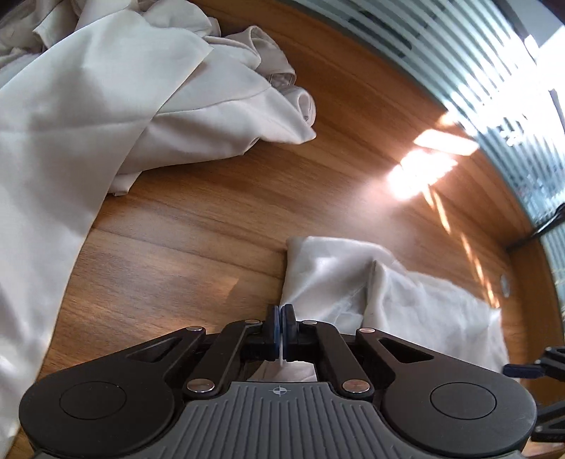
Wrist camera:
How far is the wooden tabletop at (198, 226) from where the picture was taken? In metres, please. 0.192 m
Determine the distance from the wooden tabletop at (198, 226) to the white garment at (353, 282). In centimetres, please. 12.5 cm
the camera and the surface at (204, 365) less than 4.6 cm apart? no
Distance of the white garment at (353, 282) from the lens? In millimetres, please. 198 mm
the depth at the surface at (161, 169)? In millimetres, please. 198 mm
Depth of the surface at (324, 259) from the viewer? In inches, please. 7.5 in
